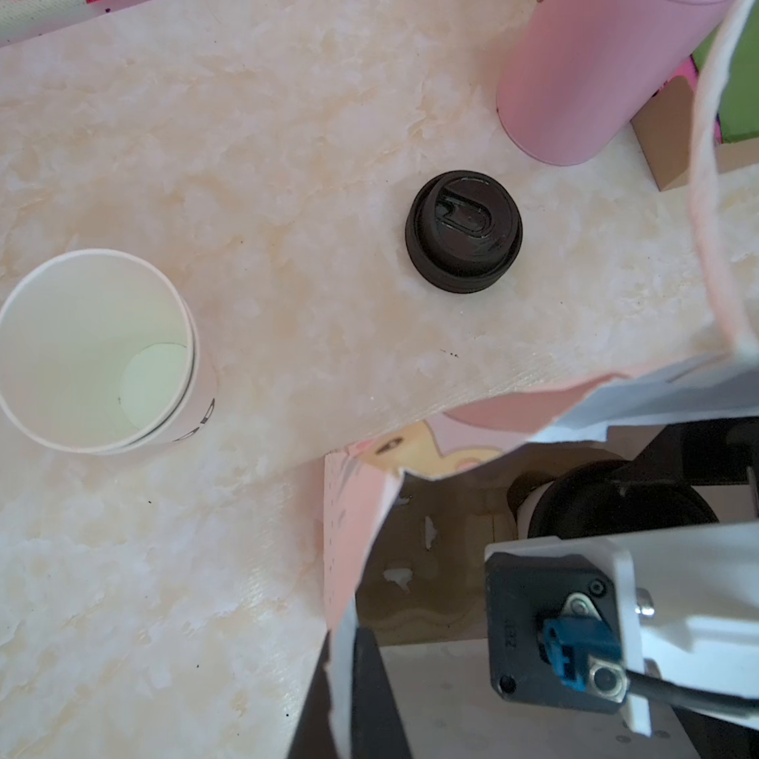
If the robot picked up the paper cup, would it need to carry it left or right to reach the black lid?

right

Can you confirm whether the black lid is wider than 6 centimetres? True or false?

true

Which way, up or down in the image, would the paper cup have to slide to end up at the black lid?

up

